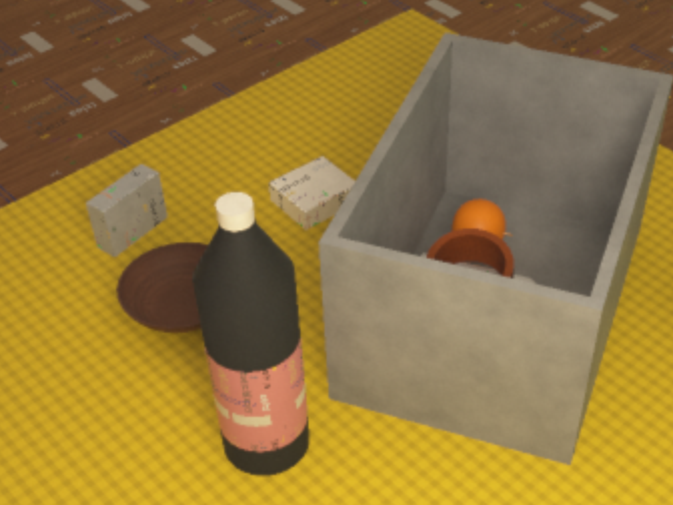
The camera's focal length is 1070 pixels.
Prompt: Can you measure the point at (517, 127) to the point at (549, 87) in centimetres? No need to be exact.
Response: 7

Prompt: What distance is there between the point at (371, 367) and the bowl at (163, 287) in centimetres? No need to be exact.
Response: 31

Prompt: How far back from the lens is the point at (549, 87) in centimetres? No need to be exact.
Response: 121

Prompt: What is the Euclidean distance between the point at (471, 351) and the point at (549, 273) in centimetres? No need to be exact.
Response: 29

Prompt: I'm trying to figure out how much farther back the point at (317, 361) is than the point at (471, 351). Any idea in centimetres? No need to be exact.
Response: 17

Prompt: distance from the point at (607, 89) to the point at (317, 361) in centimetres? No need to be exact.
Response: 44

